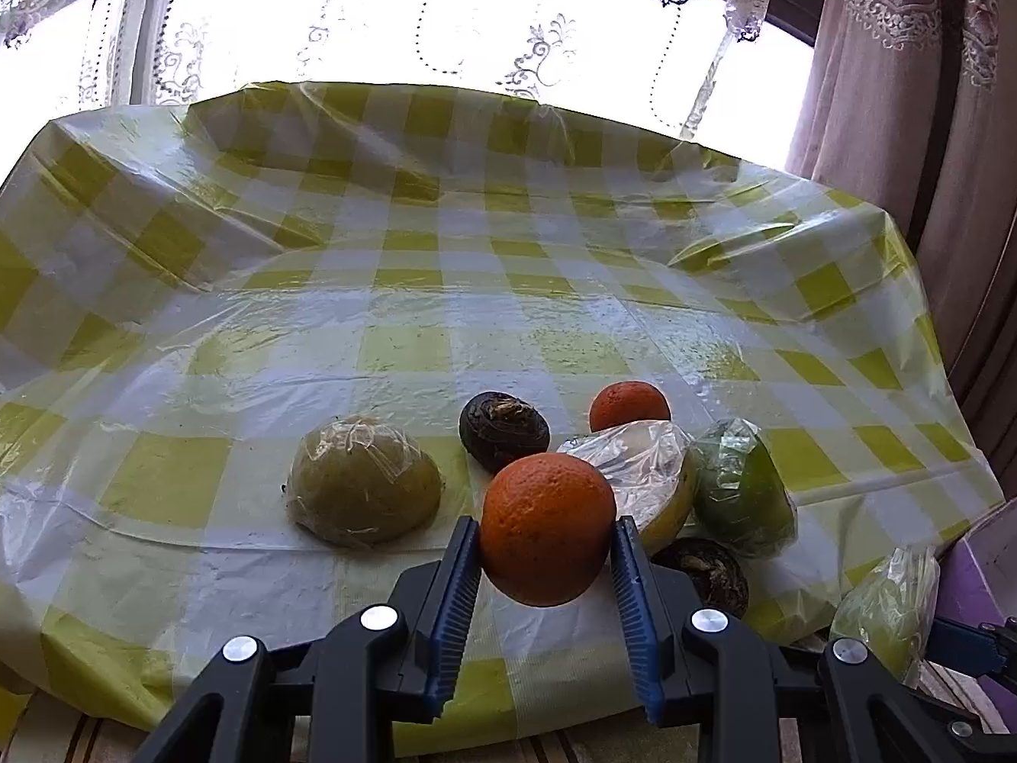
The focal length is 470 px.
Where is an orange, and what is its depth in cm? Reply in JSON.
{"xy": [547, 510], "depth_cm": 10.7}
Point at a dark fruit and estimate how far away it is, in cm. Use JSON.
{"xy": [500, 427], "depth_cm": 20.0}
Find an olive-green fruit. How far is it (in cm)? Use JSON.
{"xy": [361, 486], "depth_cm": 15.7}
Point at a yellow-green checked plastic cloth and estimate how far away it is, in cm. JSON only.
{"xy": [183, 286], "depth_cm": 27.9}
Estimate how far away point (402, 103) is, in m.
0.475
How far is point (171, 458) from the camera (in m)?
0.166
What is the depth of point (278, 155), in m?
0.428
